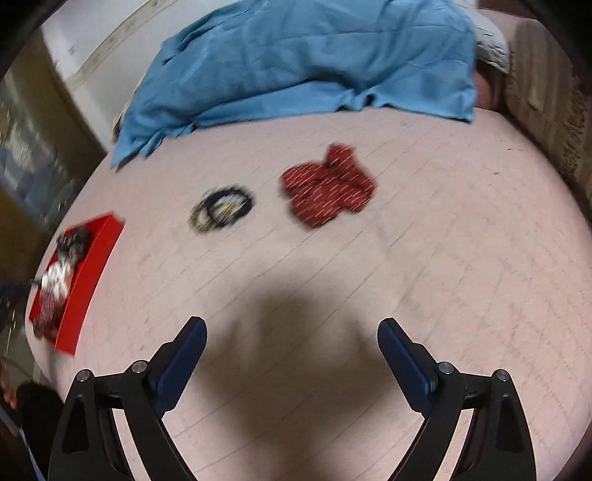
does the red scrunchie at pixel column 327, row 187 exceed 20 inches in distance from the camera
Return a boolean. false
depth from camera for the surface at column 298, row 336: The estimated depth of the surface at column 298, row 336 from the camera is 6.5 inches.
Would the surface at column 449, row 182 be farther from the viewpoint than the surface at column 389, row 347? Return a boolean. true
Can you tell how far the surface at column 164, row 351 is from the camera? The camera depth at the surface at column 164, row 351 is 3.0 inches.
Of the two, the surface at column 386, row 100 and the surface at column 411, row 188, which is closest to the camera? Of the two, the surface at column 386, row 100 and the surface at column 411, row 188, the one nearest the camera is the surface at column 411, row 188.
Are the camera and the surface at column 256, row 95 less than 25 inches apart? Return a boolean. true
